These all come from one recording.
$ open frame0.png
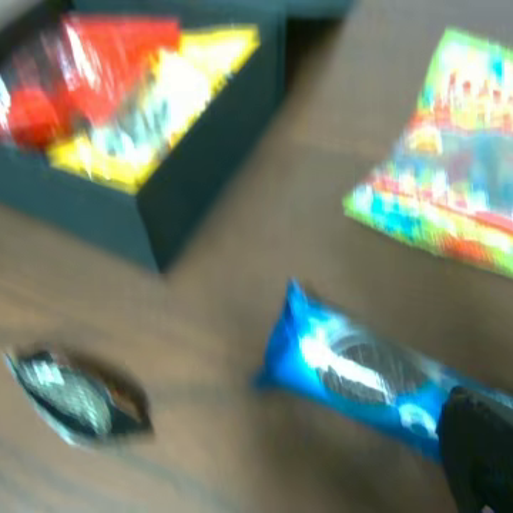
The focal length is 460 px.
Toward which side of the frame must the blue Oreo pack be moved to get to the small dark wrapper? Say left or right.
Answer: left
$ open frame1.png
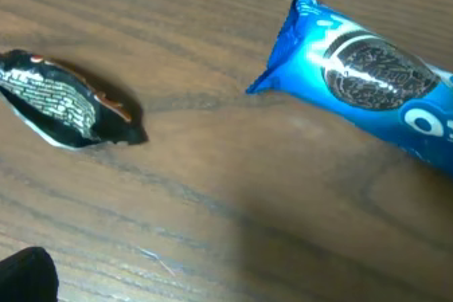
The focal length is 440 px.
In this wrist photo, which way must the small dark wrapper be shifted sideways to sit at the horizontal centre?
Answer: right
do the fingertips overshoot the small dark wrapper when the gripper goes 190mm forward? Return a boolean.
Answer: true
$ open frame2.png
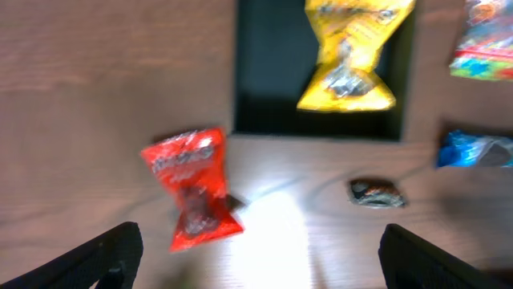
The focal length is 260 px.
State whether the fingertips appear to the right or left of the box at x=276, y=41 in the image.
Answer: left
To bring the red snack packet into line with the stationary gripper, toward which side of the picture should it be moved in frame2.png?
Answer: right
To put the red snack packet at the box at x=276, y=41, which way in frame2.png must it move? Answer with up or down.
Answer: up
